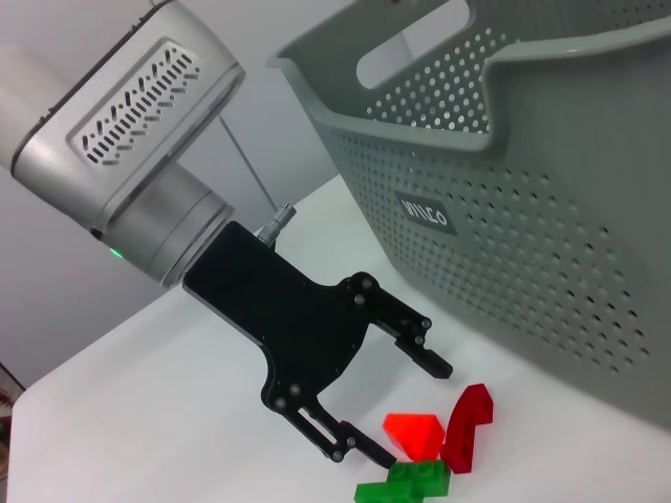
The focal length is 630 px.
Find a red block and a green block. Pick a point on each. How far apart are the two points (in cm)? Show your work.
Red block: pixel (415, 434), depth ≈ 35.1 cm
Green block: pixel (430, 476), depth ≈ 33.1 cm
Gap across the image ≈ 1.7 cm
Depth gap = 35.1 - 33.1 = 2.0 cm
Distance = sqrt(gap across the image^2 + depth gap^2) = sqrt(1.7^2 + 2.0^2) = 2.6 cm
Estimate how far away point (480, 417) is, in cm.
35.0
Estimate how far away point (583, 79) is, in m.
0.19
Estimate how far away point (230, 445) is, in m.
0.44
